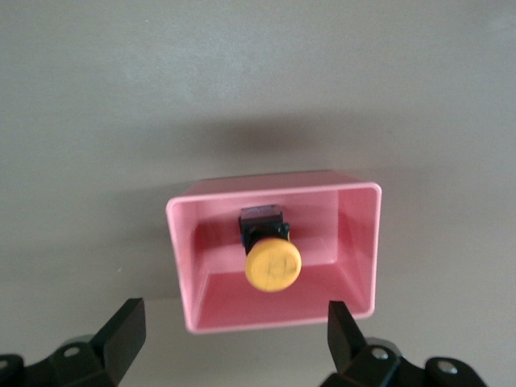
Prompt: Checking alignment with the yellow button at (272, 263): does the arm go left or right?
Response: right

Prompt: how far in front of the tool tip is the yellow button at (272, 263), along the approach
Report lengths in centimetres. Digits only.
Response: 4.5

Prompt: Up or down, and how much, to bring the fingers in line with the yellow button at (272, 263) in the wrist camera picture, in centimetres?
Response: 0.9 up

